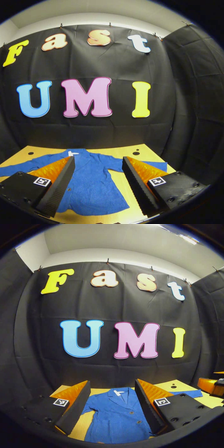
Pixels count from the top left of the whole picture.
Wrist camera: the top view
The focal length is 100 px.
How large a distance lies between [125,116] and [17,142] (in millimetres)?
1057

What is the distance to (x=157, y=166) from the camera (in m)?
0.492

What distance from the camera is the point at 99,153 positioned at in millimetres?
709

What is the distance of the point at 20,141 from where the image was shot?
0.599 meters

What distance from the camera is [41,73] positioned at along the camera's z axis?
1.846ft

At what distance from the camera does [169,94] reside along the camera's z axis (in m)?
0.842

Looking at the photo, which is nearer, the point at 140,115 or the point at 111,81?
the point at 111,81

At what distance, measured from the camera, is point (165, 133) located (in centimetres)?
89.7

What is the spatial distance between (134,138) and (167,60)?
3.213ft

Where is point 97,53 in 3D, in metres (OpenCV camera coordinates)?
(-0.092, -0.515, 0.649)

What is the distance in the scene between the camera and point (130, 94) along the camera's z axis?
749 millimetres

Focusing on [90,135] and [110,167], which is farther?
[90,135]

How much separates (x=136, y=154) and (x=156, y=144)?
34.6cm

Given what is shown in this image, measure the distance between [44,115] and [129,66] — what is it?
2.619 feet

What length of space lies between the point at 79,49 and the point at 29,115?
717 mm

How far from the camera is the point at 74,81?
2.098 feet

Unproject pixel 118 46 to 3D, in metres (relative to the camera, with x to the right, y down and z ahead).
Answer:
(0.085, -0.634, 0.679)

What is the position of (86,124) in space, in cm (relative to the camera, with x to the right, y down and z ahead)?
(-19.2, 10.1, 71.6)

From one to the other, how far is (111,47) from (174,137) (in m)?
1.109

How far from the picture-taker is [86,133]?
2.399ft

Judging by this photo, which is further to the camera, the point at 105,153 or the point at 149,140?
the point at 149,140
